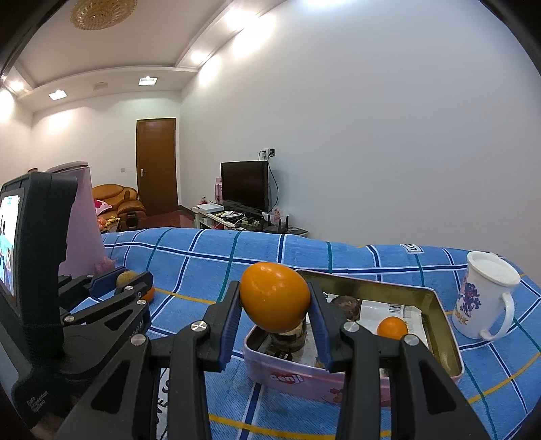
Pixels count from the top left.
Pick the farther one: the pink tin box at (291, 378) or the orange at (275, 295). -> the pink tin box
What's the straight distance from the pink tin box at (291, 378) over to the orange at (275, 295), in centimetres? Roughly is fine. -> around 10 cm
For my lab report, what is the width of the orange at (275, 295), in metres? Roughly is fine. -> around 0.04 m
